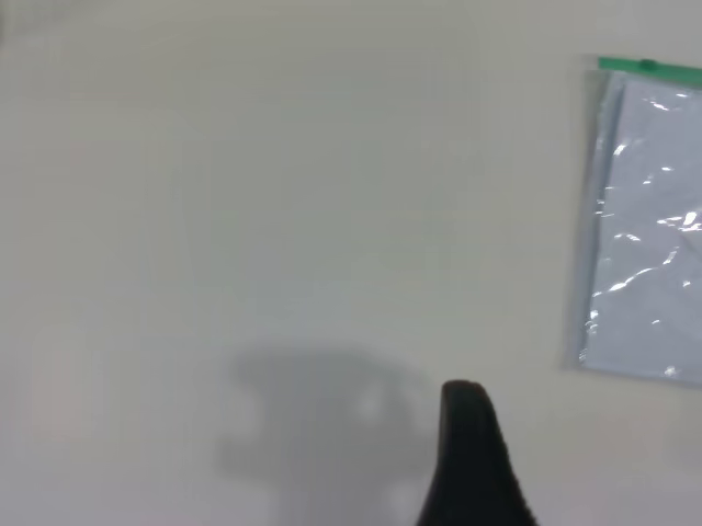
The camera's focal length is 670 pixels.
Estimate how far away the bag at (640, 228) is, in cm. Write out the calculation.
True size ≈ 24.2 cm
Endpoints: (640, 61), (640, 375)
Size in pixels = 375 - 61 = 314 px
Distance = focal length × true size / size in pixels = 670 × 24.2 / 314 = 51.6 cm
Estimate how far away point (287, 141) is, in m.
0.526
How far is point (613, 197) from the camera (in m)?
0.515
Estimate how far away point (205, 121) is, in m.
0.530
